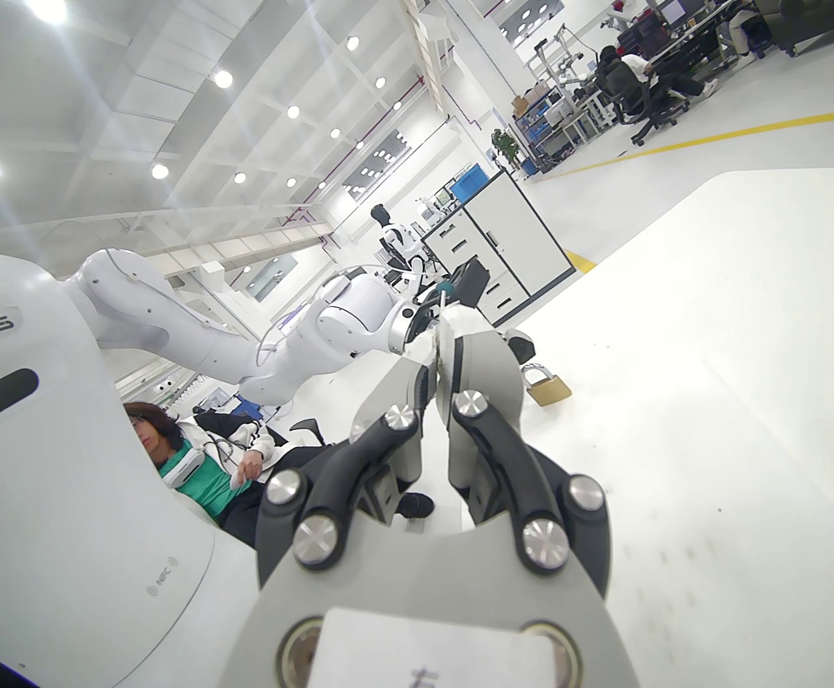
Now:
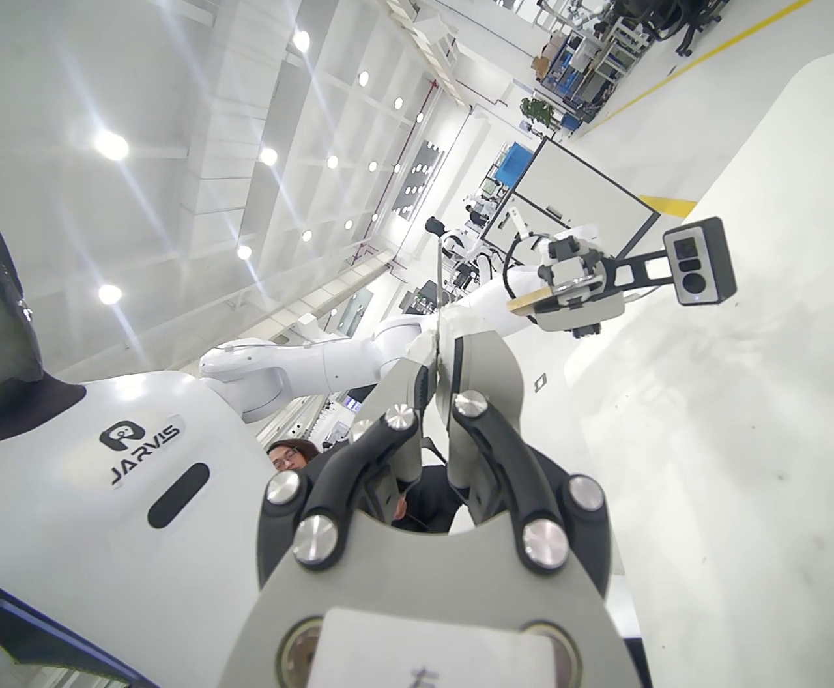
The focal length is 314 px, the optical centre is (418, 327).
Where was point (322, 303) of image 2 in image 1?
[237, 255]
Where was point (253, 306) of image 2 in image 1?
[152, 234]
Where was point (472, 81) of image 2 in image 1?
[456, 93]
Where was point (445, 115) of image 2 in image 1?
[422, 114]
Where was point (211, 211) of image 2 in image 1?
[137, 112]
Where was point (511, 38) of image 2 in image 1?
[502, 68]
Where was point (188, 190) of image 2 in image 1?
[117, 80]
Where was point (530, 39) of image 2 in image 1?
[519, 78]
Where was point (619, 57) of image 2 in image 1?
[585, 125]
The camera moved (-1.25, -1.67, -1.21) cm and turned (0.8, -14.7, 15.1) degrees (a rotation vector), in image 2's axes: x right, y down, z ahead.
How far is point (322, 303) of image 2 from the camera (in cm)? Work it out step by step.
Same point in image 1: (237, 255)
Lens distortion: small
With the camera's turn undone = (237, 255) rotated by (-0.8, 14.7, -15.1) degrees = (322, 301)
Parallax in y = 301 − 303 = -2 px, too small to triangulate
Depth by eye ≈ 548.9 cm
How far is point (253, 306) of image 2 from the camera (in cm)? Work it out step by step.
Same point in image 1: (152, 234)
Lens distortion: too large to triangulate
Depth by eye ≈ 471.9 cm
